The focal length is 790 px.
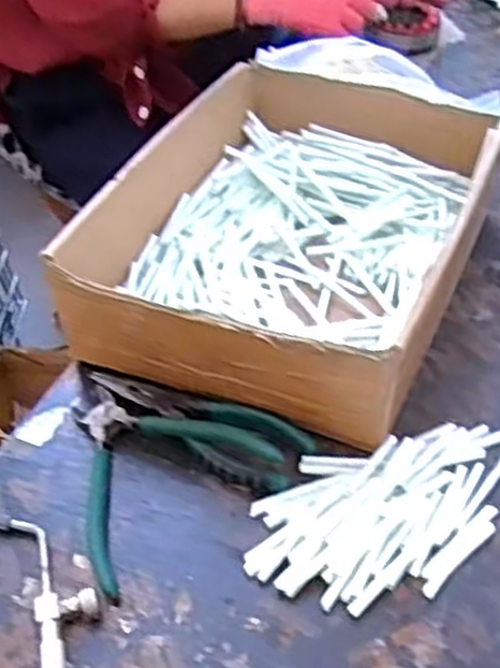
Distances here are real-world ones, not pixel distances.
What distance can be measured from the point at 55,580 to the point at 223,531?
0.099 metres

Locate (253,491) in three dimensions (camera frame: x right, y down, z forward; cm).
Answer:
(0.2, 9.6, 47.9)

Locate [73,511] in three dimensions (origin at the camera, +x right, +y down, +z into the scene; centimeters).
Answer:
(-10.6, 10.7, 47.9)

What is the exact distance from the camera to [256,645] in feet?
1.352

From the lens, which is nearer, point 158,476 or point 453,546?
point 453,546

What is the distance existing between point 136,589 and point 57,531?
64mm

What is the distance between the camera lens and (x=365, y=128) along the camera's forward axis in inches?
28.23

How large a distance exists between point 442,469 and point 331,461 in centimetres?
7.0

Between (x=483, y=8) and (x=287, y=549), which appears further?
(x=483, y=8)

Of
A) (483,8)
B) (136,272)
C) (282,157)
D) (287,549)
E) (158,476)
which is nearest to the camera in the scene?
(287,549)

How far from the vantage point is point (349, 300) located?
0.601m

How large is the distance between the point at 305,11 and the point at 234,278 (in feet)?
1.359

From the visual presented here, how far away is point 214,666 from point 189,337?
0.196 metres

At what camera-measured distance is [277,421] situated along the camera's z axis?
0.509 metres

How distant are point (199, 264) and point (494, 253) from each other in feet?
0.800

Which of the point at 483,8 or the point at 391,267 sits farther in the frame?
the point at 483,8

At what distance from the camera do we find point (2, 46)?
100.4 cm

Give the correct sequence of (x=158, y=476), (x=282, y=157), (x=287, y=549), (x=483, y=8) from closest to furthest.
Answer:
1. (x=287, y=549)
2. (x=158, y=476)
3. (x=282, y=157)
4. (x=483, y=8)

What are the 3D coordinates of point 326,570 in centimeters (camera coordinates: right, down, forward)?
(4.3, 13.2, 43.2)

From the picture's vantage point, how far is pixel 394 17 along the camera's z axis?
3.105ft

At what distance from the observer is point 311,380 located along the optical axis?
1.541 feet

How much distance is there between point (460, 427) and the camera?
0.507 m

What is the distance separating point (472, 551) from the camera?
17.54 inches
